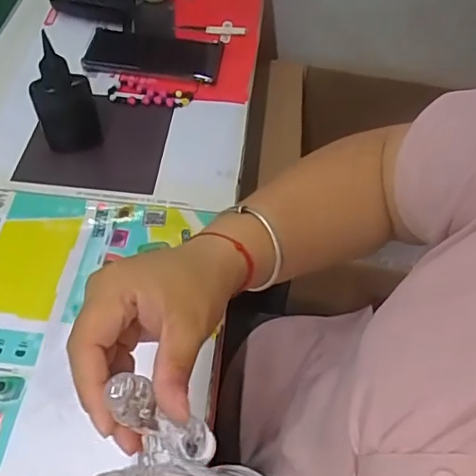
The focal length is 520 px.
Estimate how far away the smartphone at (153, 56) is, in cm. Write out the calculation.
Opposite edges: (87, 49), (220, 66)
Physical span parallel to the image plane ≈ 16.8 cm
Span in pixels = √((220 − 87)² + (66 − 49)²) = 134 px
Depth = focal length × physical span ÷ span in pixels = 520 × 16.8 ÷ 134 = 65.2 cm
